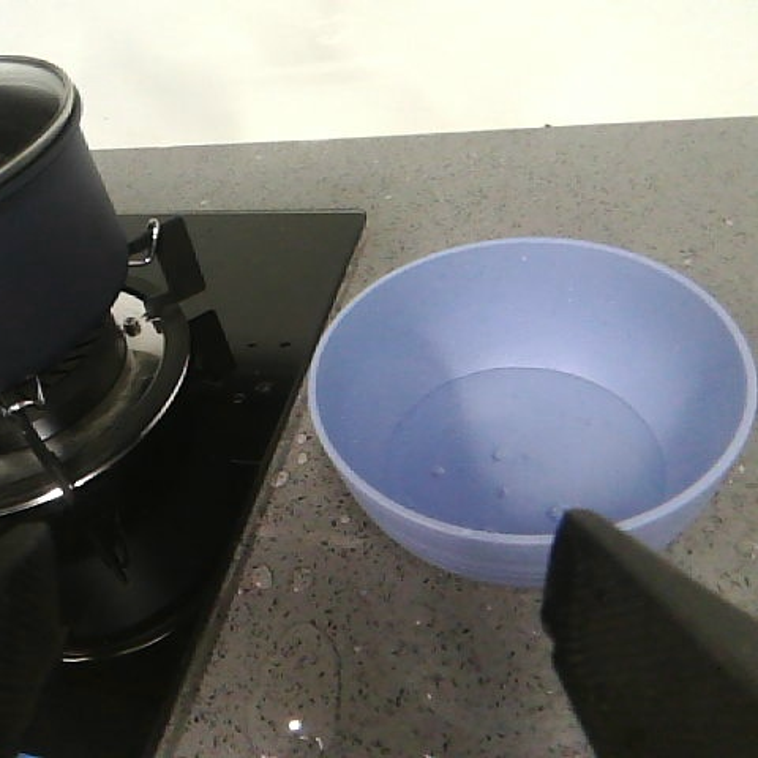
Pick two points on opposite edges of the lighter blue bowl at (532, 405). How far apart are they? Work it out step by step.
Actual size ~ 14.2 cm
Opposite edges: (334, 465), (745, 340)
Size in the image = sqrt((745 - 334)**2 + (465 - 340)**2) = 430 px
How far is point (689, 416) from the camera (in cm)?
26.7
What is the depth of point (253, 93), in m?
0.574
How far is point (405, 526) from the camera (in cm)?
24.3
